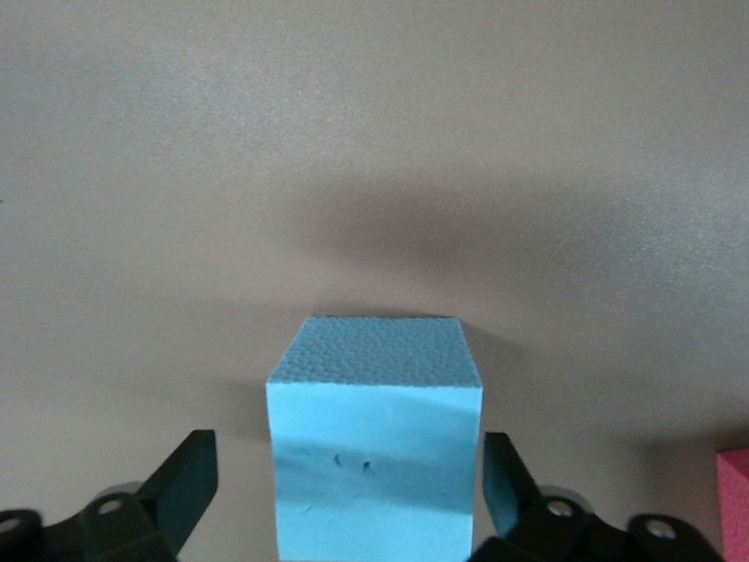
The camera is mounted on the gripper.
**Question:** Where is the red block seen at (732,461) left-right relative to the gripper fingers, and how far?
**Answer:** The left/right displacement of the red block seen at (732,461) relative to the tool tip is 15.1 centimetres right.

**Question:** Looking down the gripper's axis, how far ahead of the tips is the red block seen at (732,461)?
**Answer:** Ignoring sideways offset, the red block seen at (732,461) is ahead of the fingertips along the approach axis by 1.4 centimetres.

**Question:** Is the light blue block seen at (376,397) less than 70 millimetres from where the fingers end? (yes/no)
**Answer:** yes

